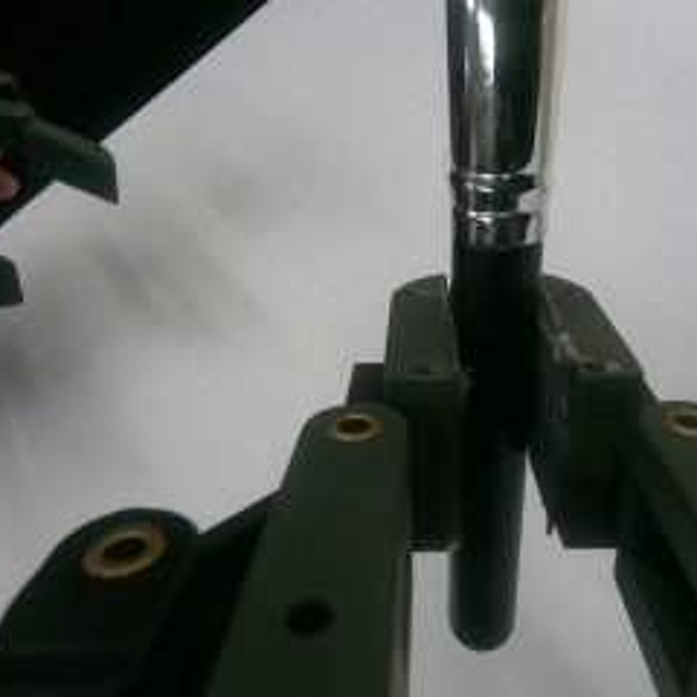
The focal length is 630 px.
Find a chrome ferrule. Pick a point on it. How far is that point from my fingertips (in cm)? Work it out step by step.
Where the fingertips would meet: at (490, 385), depth ≈ 11.2 cm
Chrome ferrule: at (503, 36), depth ≈ 7.7 cm
Ahead = object depth - fingertip depth = 7.7 - 11.2 = -3.5 cm
Right of the fingertips ≈ -0.1 cm
Down from the fingertips ≈ -4.5 cm
Straight-line distance = √(ahead² + right² + down²) = √((-3.5)² + (-0.1)² + (-4.5)²) = 5.7 cm
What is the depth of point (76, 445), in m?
0.291
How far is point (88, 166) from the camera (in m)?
0.267
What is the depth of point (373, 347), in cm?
25.1
